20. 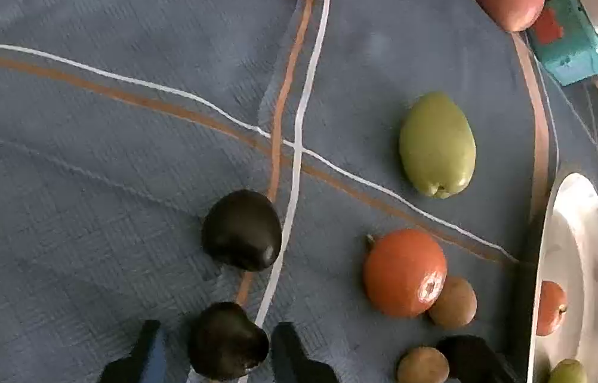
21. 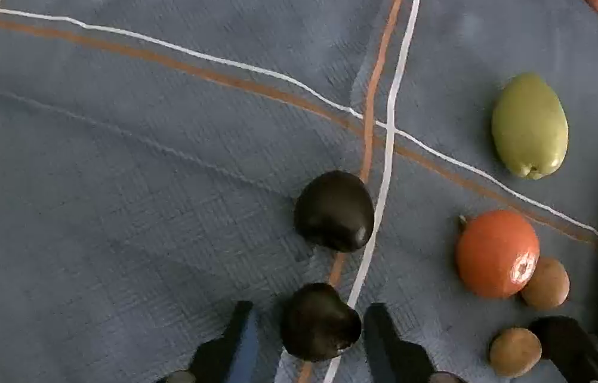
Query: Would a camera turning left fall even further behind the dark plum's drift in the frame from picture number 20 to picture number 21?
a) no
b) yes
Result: b
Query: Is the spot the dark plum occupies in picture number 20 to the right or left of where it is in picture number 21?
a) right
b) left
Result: b
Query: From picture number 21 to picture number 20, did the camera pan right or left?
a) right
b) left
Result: a
